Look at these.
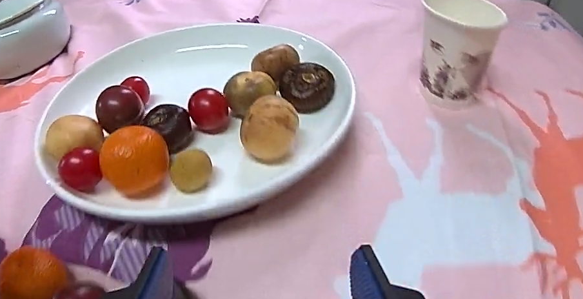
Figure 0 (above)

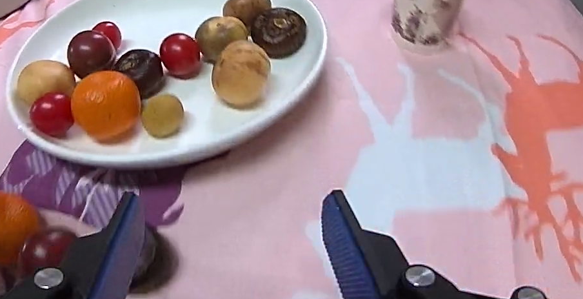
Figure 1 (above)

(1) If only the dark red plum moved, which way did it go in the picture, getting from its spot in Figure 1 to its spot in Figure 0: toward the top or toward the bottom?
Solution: Toward the bottom.
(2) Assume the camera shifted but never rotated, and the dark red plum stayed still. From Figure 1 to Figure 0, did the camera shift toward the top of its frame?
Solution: Yes.
